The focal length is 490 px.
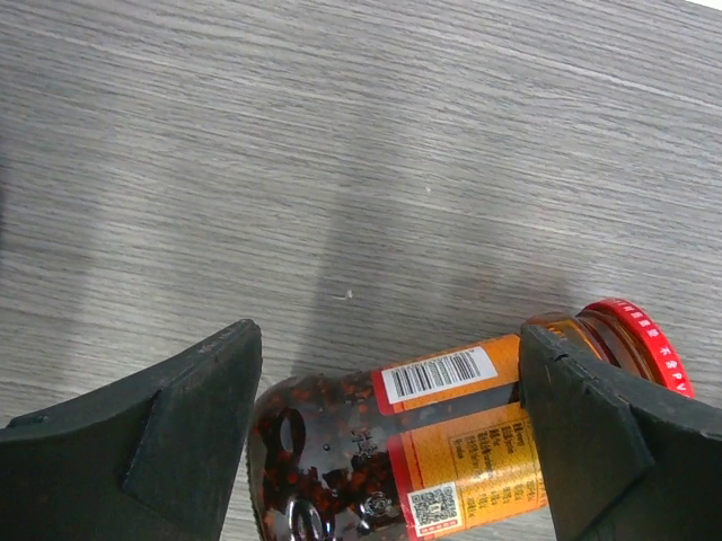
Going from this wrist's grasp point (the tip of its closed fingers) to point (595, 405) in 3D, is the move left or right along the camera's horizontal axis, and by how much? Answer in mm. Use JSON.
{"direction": "right", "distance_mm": 37}

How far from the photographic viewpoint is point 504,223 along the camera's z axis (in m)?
0.201

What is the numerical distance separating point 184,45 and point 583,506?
207 mm

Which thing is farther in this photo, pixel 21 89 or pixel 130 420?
pixel 21 89

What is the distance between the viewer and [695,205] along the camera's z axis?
20.2cm

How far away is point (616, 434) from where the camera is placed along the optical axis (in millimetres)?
82

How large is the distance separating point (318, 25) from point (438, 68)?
0.169ft

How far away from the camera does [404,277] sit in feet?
0.659

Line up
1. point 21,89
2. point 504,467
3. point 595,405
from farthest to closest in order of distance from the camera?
point 21,89, point 504,467, point 595,405

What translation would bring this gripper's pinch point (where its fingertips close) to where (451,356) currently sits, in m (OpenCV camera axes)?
(0.021, 0.010, 0.010)

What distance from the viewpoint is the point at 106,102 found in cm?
19.9

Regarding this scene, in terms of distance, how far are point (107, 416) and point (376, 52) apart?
0.172m

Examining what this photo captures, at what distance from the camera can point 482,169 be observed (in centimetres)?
20.1

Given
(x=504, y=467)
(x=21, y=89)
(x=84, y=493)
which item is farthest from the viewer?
(x=21, y=89)

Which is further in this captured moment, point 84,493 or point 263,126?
point 263,126

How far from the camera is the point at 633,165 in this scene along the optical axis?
201 mm

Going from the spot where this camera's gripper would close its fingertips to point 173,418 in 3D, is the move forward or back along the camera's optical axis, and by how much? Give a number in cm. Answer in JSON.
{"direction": "back", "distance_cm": 5.5}

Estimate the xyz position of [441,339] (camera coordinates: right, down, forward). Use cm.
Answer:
(3.4, 2.9, 20.1)

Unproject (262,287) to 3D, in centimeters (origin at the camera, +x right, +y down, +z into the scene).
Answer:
(-3.9, 0.7, 20.0)

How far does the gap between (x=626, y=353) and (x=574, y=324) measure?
0.018 m

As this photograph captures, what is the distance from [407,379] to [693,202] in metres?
0.153

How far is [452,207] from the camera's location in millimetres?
201

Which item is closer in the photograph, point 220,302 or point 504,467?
point 504,467

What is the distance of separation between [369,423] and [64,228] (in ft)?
0.474

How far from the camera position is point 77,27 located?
19.8 centimetres

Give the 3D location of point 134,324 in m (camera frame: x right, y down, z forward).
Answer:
(-0.089, 0.021, 0.200)

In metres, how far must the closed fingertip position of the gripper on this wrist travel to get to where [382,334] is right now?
0.053
